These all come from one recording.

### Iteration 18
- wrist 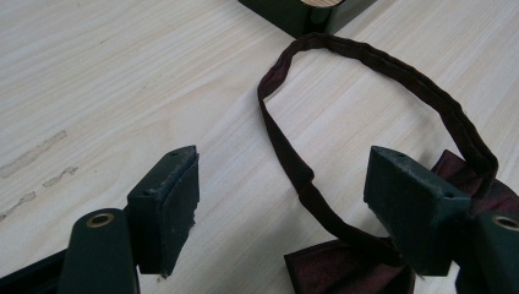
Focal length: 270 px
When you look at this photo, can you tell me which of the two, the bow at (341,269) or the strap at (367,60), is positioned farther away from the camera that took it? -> strap

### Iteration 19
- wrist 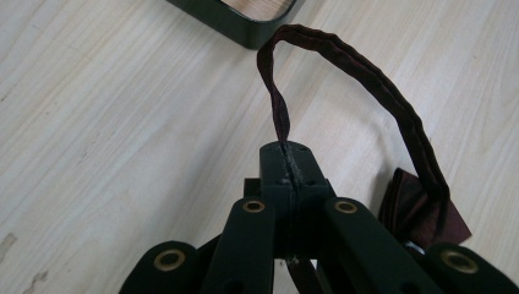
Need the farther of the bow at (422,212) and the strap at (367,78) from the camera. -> strap
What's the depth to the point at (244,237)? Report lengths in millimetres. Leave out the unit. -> 62
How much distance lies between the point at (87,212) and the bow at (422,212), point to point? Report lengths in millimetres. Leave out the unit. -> 190

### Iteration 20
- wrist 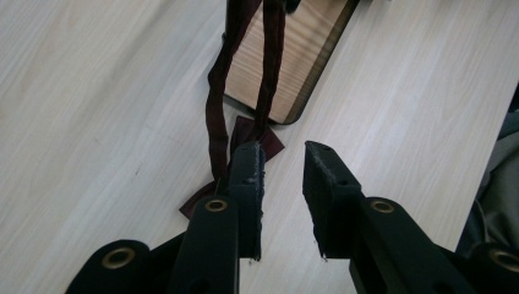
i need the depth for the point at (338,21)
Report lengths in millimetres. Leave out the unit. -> 306
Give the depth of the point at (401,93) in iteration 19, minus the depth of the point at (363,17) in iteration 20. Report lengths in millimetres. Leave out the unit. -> -138
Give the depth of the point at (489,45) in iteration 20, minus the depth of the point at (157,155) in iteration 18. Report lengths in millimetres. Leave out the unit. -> 180
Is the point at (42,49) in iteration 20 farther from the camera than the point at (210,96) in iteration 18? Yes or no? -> Yes
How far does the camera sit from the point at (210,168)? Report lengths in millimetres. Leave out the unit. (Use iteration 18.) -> 152
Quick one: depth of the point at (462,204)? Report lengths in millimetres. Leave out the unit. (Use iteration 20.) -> 302
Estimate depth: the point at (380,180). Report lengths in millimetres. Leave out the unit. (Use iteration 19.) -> 170
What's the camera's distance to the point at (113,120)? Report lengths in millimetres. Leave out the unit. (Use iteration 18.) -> 165
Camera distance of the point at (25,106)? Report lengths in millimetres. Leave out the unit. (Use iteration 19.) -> 155
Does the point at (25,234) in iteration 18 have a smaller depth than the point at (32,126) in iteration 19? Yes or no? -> Yes
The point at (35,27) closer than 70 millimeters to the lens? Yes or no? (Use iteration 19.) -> No
